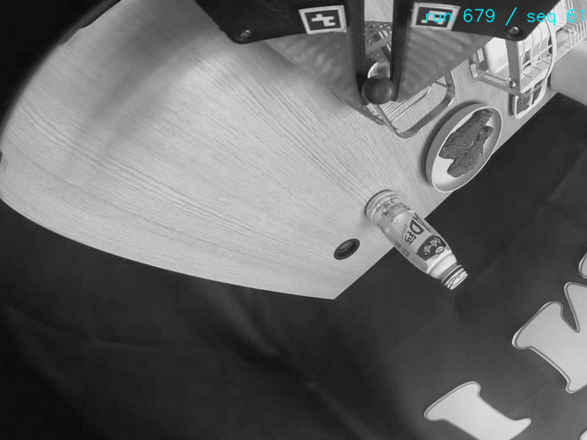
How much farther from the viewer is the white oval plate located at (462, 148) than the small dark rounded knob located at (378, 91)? 271 mm
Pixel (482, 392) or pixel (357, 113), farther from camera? pixel (482, 392)
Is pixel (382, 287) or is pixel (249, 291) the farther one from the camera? pixel (249, 291)
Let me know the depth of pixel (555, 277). 387 mm
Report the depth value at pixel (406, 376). 530 mm
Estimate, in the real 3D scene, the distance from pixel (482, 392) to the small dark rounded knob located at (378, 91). 736 mm
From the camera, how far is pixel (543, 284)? 402 mm
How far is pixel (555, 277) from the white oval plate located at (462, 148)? 429 mm
